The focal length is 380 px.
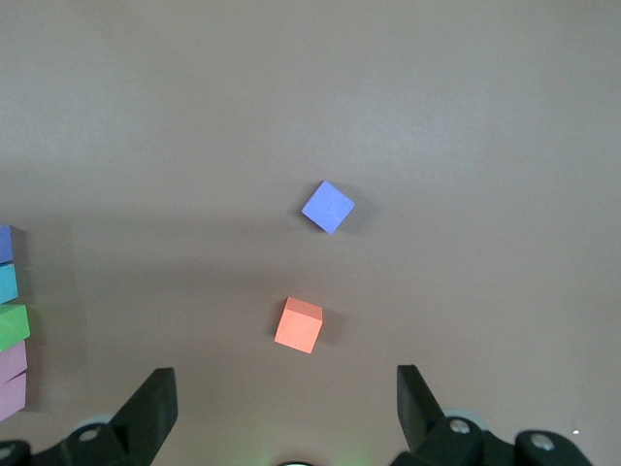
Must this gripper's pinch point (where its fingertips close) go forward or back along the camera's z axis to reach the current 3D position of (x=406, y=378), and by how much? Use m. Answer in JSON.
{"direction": "back", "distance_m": 0.023}

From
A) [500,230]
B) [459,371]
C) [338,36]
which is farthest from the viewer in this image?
[459,371]

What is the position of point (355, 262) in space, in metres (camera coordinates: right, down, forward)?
(0.072, 0.047, 0.635)

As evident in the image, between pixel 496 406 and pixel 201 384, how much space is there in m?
0.537

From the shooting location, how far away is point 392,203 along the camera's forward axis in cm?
61.6

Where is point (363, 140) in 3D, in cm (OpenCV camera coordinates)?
(8.1, -15.1, 60.0)

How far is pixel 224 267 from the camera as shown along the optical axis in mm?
646

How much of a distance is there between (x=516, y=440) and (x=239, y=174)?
567 millimetres

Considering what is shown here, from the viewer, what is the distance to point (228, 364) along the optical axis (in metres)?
0.678

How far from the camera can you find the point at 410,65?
578 millimetres

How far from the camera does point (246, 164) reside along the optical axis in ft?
2.014

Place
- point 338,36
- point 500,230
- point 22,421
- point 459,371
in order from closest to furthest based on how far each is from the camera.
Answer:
point 338,36 < point 500,230 < point 459,371 < point 22,421

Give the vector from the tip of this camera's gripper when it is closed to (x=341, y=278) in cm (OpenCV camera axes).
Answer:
(5.9, 1.4, 47.7)

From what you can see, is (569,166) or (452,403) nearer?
(569,166)

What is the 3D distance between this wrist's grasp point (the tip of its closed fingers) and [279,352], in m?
0.531

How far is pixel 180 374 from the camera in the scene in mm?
684

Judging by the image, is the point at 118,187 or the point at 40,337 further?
the point at 40,337

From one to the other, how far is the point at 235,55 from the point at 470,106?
1.235 ft

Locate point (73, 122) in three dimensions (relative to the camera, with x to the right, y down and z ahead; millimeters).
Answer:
(-396, -184, 614)

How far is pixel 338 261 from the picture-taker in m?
0.636

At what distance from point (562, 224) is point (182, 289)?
2.125ft

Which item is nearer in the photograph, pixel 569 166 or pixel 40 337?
pixel 569 166

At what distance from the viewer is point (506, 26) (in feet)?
1.848

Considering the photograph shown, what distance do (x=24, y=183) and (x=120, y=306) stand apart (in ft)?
0.868

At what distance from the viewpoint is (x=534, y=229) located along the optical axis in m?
0.613

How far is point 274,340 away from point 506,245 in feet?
1.406

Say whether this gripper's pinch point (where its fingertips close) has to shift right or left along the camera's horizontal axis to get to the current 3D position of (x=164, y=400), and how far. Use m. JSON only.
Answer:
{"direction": "left", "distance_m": 0.044}
